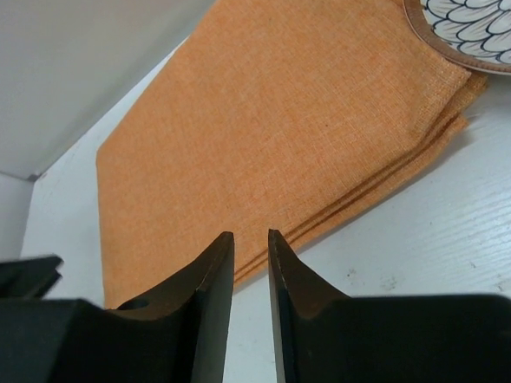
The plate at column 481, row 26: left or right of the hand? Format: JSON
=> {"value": "right"}
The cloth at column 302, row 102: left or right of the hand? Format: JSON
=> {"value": "right"}
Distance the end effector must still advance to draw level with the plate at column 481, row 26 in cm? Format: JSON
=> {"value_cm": 16.9}
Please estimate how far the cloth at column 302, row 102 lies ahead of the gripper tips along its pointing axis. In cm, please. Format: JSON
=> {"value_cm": 19.6}
